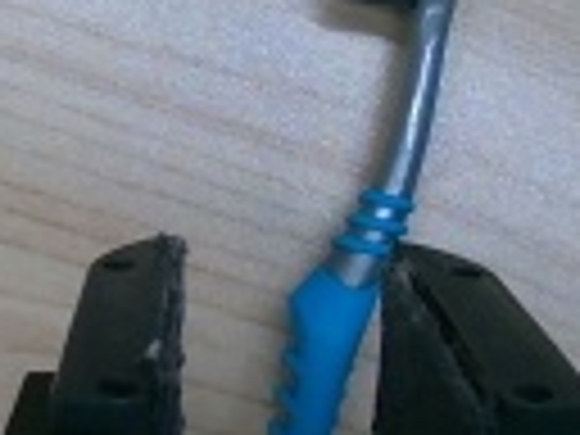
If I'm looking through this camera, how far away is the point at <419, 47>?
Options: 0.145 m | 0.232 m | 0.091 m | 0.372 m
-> 0.145 m
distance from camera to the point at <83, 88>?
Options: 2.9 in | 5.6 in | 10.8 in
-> 5.6 in
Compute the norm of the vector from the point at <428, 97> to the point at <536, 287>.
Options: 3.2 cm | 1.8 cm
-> 3.2 cm
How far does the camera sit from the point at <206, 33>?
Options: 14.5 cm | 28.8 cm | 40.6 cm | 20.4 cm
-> 14.5 cm
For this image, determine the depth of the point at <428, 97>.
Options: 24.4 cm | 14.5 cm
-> 14.5 cm
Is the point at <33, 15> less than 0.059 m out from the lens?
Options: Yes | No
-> No
